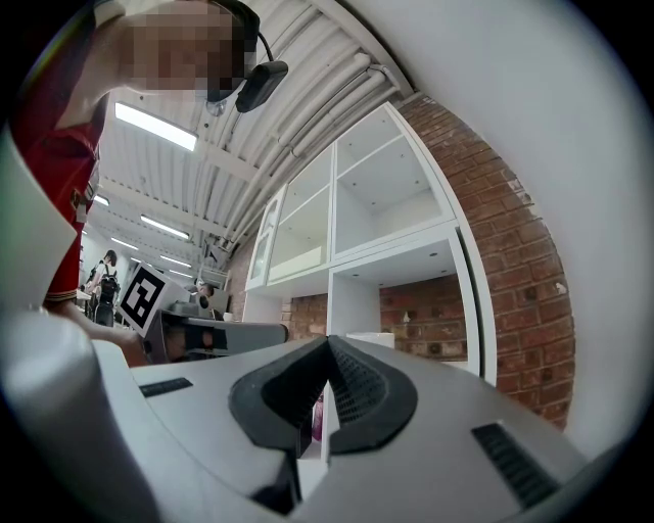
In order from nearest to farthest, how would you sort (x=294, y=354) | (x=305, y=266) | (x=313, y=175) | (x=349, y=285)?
(x=294, y=354)
(x=349, y=285)
(x=305, y=266)
(x=313, y=175)

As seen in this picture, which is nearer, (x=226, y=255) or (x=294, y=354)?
(x=294, y=354)

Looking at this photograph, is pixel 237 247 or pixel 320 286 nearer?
pixel 320 286

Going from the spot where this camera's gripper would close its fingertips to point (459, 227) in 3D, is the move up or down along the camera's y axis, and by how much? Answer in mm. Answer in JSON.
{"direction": "up", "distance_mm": 108}

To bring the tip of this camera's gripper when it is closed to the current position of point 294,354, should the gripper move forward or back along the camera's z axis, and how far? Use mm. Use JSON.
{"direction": "back", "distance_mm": 35}

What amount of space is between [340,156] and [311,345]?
73.8 cm

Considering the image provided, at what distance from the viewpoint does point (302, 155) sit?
1447 millimetres

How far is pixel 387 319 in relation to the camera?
1.780ft

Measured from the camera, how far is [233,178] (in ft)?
6.567

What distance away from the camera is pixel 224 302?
8.295ft

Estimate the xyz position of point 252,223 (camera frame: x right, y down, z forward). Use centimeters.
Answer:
(-126.5, -61.3, 241.9)

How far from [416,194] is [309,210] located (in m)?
0.483

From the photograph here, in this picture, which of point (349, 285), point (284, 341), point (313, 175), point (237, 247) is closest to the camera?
point (284, 341)

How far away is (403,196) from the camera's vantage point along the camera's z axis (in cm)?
57.1

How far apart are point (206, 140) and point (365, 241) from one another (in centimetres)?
242.0

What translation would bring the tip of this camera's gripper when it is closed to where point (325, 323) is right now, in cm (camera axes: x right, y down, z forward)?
(-0.6, 29.7, 70.1)

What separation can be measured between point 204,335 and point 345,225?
452mm

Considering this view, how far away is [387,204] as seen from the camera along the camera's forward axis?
2.039ft

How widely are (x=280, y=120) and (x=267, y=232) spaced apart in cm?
145.3

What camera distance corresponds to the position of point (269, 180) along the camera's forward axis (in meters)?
1.757

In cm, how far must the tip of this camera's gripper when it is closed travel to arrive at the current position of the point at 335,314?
27.4

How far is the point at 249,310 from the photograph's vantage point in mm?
884

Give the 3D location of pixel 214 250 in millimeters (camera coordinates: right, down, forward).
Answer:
(-2729, -209, 3211)

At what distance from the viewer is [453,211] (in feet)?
0.748

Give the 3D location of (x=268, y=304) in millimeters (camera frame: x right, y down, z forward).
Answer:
(-402, 308, 981)

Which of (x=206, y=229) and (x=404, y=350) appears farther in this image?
(x=206, y=229)

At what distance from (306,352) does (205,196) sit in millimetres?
3324
